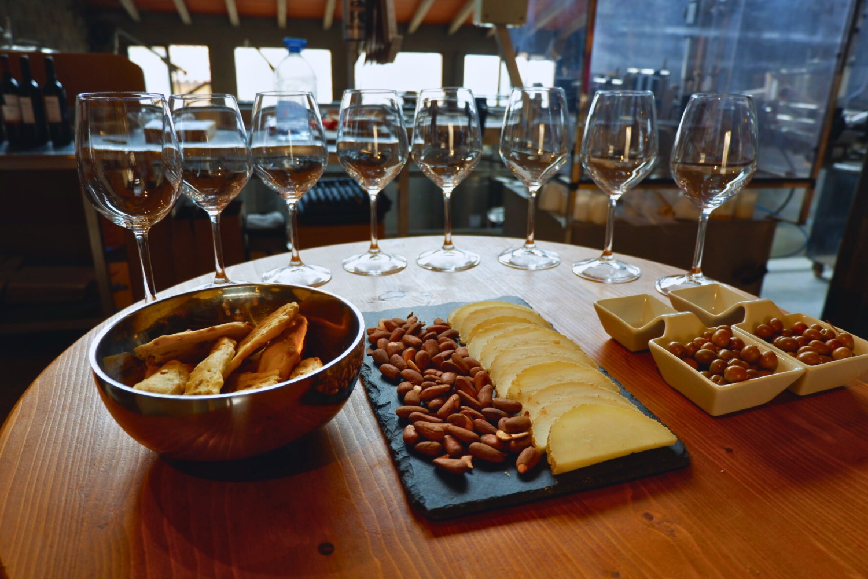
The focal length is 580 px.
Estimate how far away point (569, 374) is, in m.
0.60
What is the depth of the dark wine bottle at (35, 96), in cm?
230.5
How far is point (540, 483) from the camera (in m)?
0.48
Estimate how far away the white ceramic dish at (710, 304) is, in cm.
82.9
